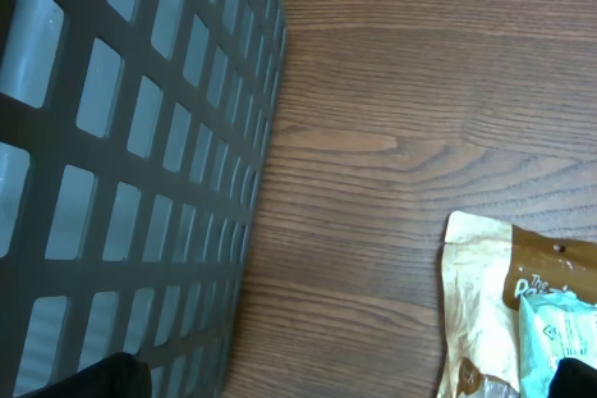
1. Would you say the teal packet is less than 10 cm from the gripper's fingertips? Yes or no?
no
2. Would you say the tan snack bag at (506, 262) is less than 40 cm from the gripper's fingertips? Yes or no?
yes
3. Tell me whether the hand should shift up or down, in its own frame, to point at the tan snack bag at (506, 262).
down
